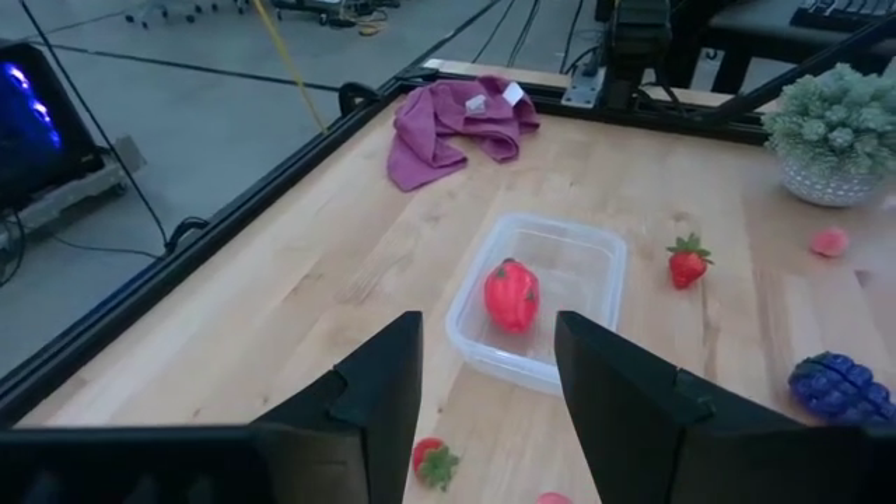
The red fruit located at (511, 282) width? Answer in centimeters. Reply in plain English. The red fruit located at (511, 282) is approximately 5 cm in width.
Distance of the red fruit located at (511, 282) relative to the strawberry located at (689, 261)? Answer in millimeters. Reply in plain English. The segment joining the strawberry located at (689, 261) and the red fruit located at (511, 282) has a length of 181 mm.
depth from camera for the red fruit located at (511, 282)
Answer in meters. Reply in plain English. The range from the camera to the red fruit located at (511, 282) is 0.38 m.
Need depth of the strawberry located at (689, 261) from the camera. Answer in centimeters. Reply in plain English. Relative to the camera, the strawberry located at (689, 261) sits at a depth of 42 cm.
